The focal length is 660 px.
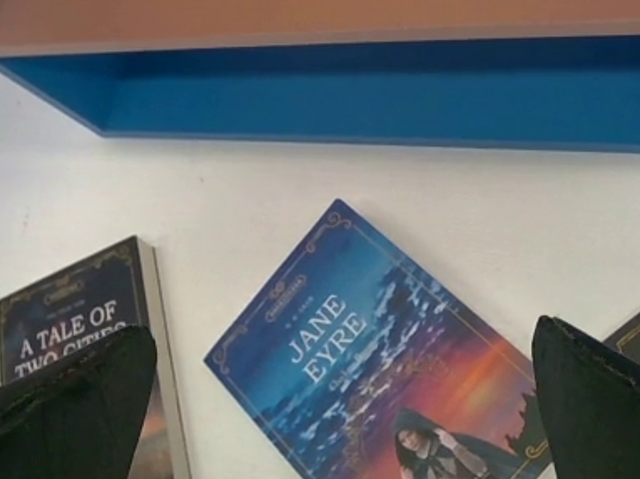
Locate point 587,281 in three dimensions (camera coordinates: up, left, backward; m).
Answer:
(-0.025, -0.161, -0.388)

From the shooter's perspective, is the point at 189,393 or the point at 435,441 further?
the point at 189,393

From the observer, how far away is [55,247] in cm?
56.8

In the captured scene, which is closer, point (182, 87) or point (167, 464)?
point (167, 464)

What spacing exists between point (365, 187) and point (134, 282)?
0.184m

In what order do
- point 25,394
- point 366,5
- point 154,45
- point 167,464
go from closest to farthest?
point 25,394 → point 366,5 → point 154,45 → point 167,464

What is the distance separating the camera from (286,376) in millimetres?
421

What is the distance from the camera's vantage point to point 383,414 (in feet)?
1.270

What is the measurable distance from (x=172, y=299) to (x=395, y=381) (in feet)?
0.645

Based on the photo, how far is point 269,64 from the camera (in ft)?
1.736

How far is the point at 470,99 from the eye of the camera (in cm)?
45.1

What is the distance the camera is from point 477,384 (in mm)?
370

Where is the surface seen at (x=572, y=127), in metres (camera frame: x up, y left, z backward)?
(0.072, -0.162, -0.414)

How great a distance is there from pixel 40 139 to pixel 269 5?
1.111 ft

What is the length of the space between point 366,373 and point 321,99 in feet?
0.700

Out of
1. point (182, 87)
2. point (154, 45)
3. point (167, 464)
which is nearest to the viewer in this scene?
point (154, 45)

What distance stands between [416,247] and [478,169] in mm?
68

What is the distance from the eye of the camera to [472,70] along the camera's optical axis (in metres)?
0.457

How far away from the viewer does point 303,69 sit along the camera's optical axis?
51.6 centimetres

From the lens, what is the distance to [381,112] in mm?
475

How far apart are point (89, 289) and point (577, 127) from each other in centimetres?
37.1

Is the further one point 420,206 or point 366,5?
point 420,206

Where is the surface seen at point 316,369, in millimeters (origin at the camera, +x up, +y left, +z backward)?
(-82, 2, -414)
